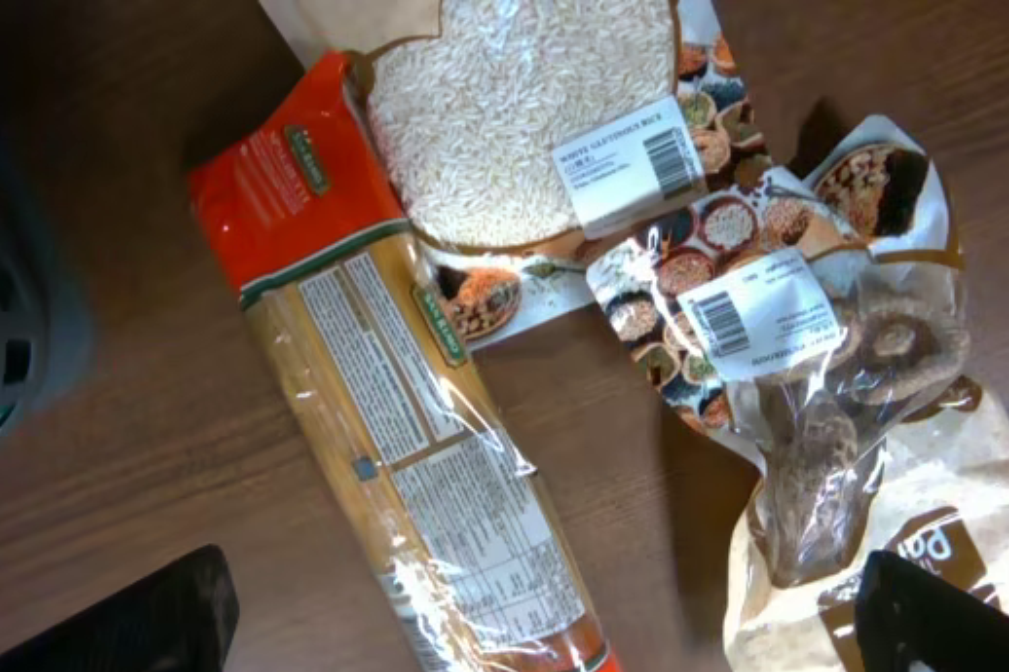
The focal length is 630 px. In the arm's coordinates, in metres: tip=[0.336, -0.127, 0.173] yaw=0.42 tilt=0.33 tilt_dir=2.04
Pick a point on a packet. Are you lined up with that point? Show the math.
Packet: at (433, 484)
Spot straight below the gripper: (557, 386)
Gap right in the picture ~ -0.046 m
Gap up in the picture ~ -0.030 m
Picture right, in the arm's axes = (cos(yaw), sin(yaw)) = (cos(0.42), sin(0.42)) = (0.913, 0.408)
Picture up, in the arm's axes = (-sin(yaw), cos(yaw)) = (-0.408, 0.913)
Move = gap right * picture right + gap up * picture up = -0.046 * (0.913, 0.408) + (-0.030) * (-0.408, 0.913) = (-0.030, -0.046) m
Goal = tip + move = (0.336, -0.127) + (-0.030, -0.046) = (0.306, -0.173) m
Distance to move = sqrt((-0.030)**2 + (-0.046)**2) = 0.055 m
Lined up (within 0.02 m)? 0.055 >= 0.02, so no
